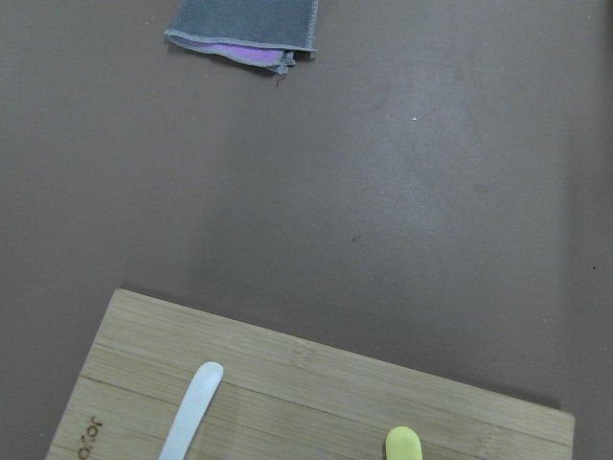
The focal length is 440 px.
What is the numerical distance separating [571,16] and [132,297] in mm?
461

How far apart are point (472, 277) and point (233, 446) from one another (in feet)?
0.684

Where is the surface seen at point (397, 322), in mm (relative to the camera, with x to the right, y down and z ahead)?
(67, 69, 327)

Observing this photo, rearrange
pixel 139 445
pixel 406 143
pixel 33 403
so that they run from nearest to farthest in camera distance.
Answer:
1. pixel 139 445
2. pixel 33 403
3. pixel 406 143

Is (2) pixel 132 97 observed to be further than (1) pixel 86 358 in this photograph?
Yes

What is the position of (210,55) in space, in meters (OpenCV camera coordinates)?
(-0.089, -0.159, 0.407)

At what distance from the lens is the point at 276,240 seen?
1.146 feet

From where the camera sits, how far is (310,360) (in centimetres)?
30.2

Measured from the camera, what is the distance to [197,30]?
40.4 centimetres

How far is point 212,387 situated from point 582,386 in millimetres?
257

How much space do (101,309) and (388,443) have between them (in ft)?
0.741

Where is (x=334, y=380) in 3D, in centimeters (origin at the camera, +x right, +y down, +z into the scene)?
(1.8, 10.2, 29.8)

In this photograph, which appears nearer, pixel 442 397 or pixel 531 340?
pixel 442 397

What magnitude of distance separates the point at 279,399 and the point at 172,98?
268 mm

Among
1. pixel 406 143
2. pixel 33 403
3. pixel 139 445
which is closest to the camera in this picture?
pixel 139 445

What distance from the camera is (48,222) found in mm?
356

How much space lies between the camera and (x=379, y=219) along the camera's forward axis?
35.3 centimetres

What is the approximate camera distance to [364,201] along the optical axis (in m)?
0.359

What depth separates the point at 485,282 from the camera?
33.6cm

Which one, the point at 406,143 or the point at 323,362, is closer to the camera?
the point at 323,362

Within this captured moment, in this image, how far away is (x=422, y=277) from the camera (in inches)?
13.30

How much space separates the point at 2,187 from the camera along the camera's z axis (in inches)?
14.42

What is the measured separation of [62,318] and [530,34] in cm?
46.9
